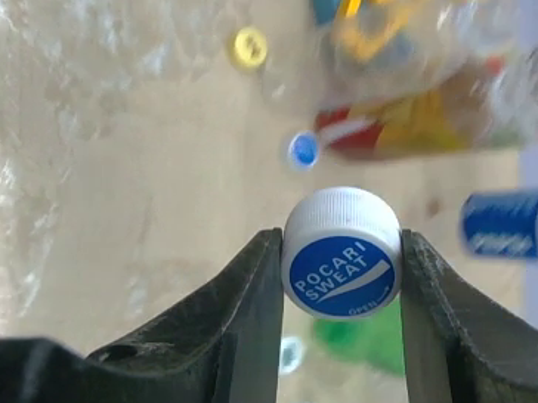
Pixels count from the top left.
Sorting objects by depth in ascending order, with depth measured from the camera, which comes first, the yellow cap @ [250, 46] or the white cap @ [342, 272]?
Options: the white cap | the yellow cap
Answer: the white cap
If a bug swapped left and right in a detector, which object would it wrongly call the right one, the yellow cap @ [250, 46] or the white cap @ [342, 272]?
Options: the yellow cap | the white cap
Answer: the yellow cap
Suppose the white cap @ [342, 272] is pushed on its right side, camera view. Does it slide toward the yellow cap @ [250, 46]?
Options: yes | no
Answer: yes
If y grows downward from the top of the photo, does the white cap @ [342, 272] have a smaller y than the yellow cap @ [250, 46]?
Options: no | yes
Answer: no
In pixel coordinates with the origin at the top-left and y increasing downward, which has the smaller y value: the yellow cap @ [250, 46] or the white cap @ [342, 272]?
Options: the white cap | the yellow cap
Answer: the yellow cap
If they were matching objects, which would take up fewer pixels in this wrist-camera shot, the white cap @ [342, 272] or the yellow cap @ [250, 46]?
Options: the white cap | the yellow cap
Answer: the yellow cap
